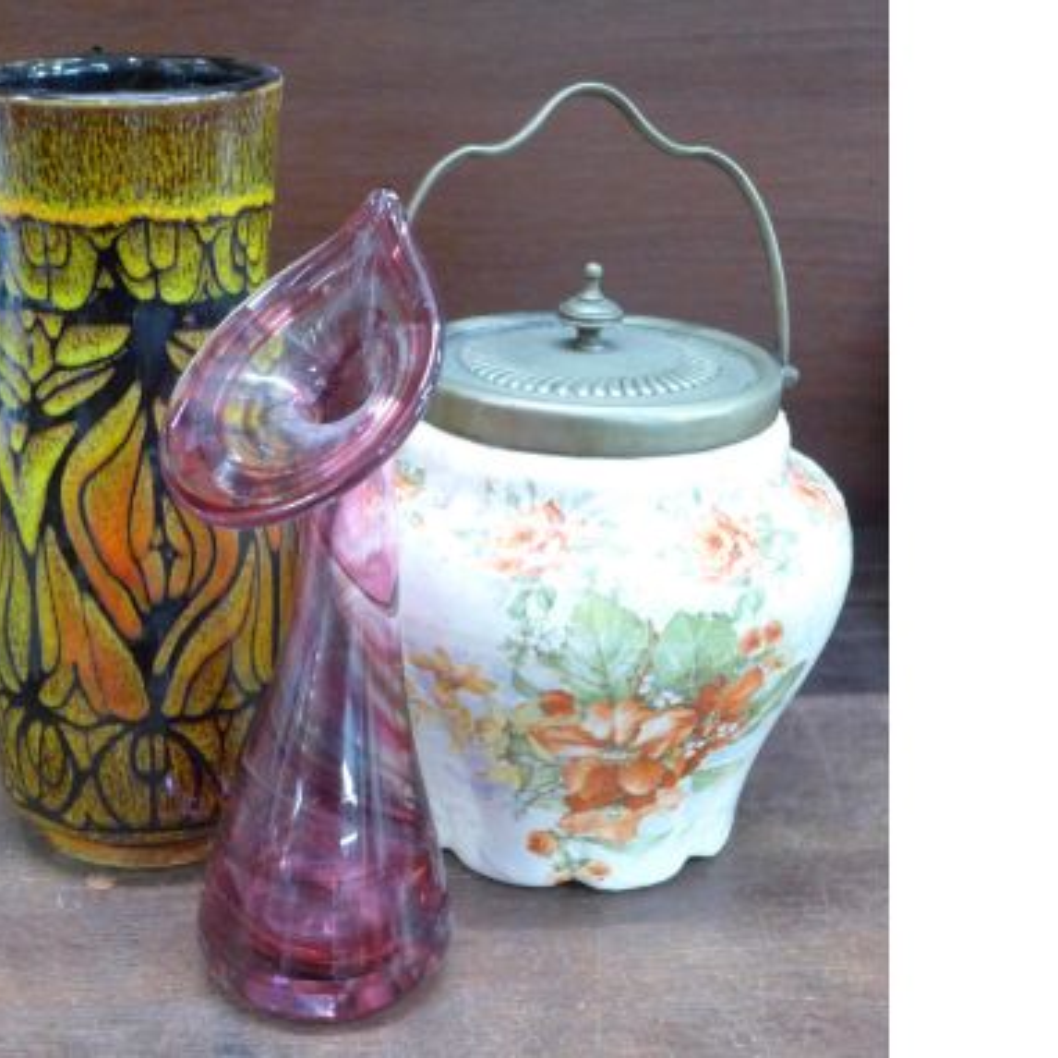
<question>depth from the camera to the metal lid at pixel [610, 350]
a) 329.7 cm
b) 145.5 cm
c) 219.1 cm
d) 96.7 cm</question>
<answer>d</answer>
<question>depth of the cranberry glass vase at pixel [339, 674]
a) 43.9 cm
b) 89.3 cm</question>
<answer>b</answer>
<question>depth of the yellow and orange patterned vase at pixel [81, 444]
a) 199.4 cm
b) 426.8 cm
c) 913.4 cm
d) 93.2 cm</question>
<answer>d</answer>
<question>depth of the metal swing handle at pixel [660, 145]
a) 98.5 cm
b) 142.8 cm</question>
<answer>a</answer>
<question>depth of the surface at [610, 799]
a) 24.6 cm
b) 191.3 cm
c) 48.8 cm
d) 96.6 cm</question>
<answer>d</answer>
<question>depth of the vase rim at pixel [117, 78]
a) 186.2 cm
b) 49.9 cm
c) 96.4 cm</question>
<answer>c</answer>
